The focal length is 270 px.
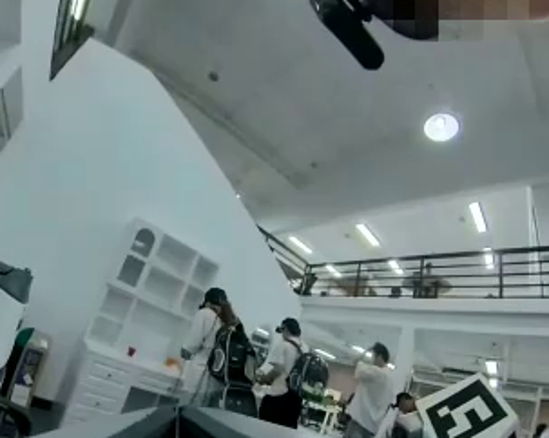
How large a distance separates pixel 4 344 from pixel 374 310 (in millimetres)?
5306

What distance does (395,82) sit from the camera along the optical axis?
187.80 inches

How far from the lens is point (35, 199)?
1654 mm

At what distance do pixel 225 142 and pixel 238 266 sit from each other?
15.122 feet

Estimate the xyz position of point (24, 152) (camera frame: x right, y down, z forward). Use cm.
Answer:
(-199.7, -68.0, 166.6)

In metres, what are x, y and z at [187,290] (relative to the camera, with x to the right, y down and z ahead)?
(-0.772, 0.650, 2.349)

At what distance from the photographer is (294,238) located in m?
8.523

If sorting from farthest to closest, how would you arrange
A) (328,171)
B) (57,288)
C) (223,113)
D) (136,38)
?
1. (328,171)
2. (223,113)
3. (136,38)
4. (57,288)

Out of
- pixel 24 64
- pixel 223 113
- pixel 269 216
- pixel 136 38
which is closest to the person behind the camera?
pixel 24 64

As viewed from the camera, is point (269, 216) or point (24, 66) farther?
point (269, 216)

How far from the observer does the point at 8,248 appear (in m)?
1.413

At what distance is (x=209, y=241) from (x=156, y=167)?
3.074ft

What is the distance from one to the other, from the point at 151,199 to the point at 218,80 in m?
4.061

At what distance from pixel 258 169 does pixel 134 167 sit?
5.274 meters

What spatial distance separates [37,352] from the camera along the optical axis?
1.016 m

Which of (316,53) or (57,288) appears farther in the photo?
(316,53)

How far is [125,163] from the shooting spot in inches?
91.28

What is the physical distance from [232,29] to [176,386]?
211.67 inches

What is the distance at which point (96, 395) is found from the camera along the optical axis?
4.149ft

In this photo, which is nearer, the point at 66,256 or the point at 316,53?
the point at 66,256

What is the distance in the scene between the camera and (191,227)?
2.678 metres

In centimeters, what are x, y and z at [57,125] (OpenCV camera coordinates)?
(-183.5, -95.0, 191.8)

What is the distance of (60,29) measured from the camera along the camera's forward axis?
1.898 m
